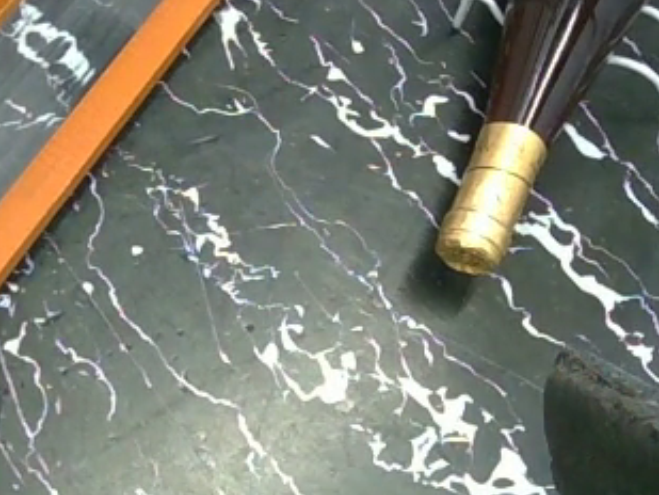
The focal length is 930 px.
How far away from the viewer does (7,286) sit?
1.253 ft

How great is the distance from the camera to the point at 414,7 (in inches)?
18.93

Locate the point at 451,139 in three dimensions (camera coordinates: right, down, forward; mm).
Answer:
(58, -52, 452)

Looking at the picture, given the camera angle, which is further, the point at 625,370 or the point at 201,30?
the point at 201,30

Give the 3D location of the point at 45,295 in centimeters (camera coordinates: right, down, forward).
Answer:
(-12.0, 2.0, 38.4)

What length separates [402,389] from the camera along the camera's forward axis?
397mm

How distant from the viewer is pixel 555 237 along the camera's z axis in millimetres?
441

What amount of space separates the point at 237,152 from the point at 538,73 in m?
0.140

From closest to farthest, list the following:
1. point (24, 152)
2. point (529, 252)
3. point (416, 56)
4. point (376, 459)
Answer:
point (376, 459)
point (24, 152)
point (529, 252)
point (416, 56)

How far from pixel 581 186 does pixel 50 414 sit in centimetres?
26.9

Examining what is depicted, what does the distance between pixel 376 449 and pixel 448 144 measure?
0.506ft

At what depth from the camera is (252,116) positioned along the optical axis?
43.7cm

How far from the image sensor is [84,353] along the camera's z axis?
0.377 meters

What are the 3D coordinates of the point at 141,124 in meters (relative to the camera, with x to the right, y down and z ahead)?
(-0.087, -0.057, 0.425)

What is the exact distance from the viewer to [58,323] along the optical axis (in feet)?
1.246

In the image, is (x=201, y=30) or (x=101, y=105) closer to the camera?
(x=101, y=105)

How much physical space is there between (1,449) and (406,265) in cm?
19.0

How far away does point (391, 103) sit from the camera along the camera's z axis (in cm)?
45.4

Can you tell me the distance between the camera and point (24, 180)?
0.377m

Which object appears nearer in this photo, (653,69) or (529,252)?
(529,252)

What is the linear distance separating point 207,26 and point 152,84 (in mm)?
57

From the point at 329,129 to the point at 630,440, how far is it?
0.339 metres

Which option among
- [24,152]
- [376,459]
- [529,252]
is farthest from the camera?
[529,252]
